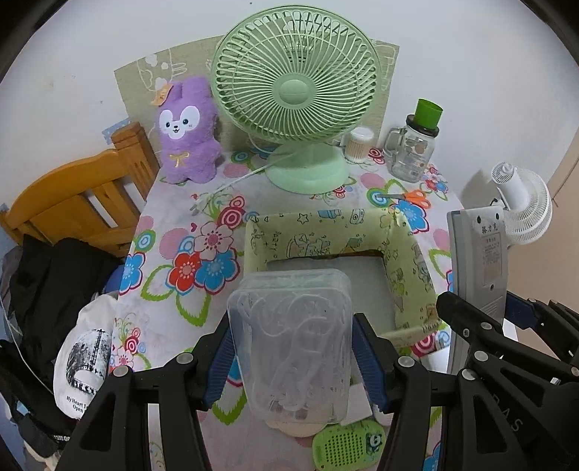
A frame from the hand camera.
I want to know how far the green cup located at (428, 115) is from the camera. I need it in mm. No need to be exact.
That's 336 mm.
Now find how far the green perforated case located at (349, 448) is from the purple plush toy located at (185, 130). I need it in mm. No need to be exact.
Somewhere around 568 mm.
how far between the remote located at (478, 264) and the open cartoon-print storage box located at (407, 256)
I need it in mm. No need to be exact.
roughly 160 mm
